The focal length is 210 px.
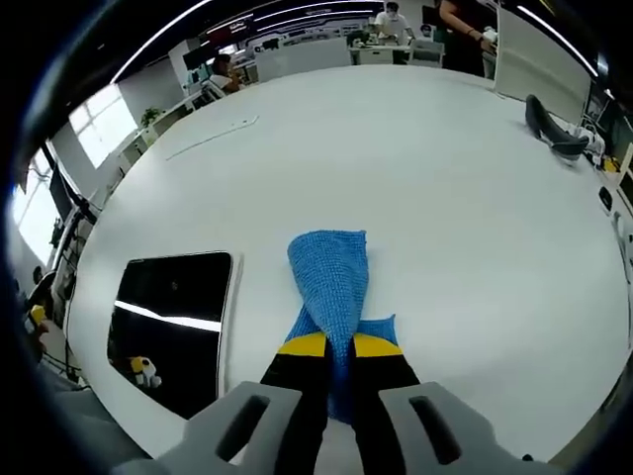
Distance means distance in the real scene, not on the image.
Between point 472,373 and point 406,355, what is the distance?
1.95 inches

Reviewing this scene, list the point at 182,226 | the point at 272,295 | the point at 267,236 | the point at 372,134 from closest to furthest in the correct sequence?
the point at 272,295
the point at 267,236
the point at 182,226
the point at 372,134

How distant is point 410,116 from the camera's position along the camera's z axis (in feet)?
0.846

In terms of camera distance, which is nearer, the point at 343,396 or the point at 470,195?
the point at 343,396

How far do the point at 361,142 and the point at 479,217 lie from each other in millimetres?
158

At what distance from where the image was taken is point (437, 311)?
0.383ft

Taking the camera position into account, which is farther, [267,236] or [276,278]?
[267,236]

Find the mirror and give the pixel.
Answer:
(173, 322)

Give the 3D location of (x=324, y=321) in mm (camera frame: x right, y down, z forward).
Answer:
(-1, 39, 98)

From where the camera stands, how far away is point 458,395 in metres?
0.083

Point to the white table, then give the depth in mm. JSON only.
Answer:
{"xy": [435, 168], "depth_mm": 185}

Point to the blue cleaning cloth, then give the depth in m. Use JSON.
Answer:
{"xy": [333, 287], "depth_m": 0.102}

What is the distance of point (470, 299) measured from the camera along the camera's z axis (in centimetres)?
11.5

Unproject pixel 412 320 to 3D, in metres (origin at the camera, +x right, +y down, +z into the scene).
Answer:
(0.054, 0.050, 0.118)

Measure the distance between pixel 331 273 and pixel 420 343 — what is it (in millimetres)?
72

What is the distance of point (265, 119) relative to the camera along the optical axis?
1.114 feet

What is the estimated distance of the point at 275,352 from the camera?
0.392ft

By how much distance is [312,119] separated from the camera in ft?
0.964

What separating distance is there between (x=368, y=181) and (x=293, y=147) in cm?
12.0

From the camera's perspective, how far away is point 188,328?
13.1 centimetres
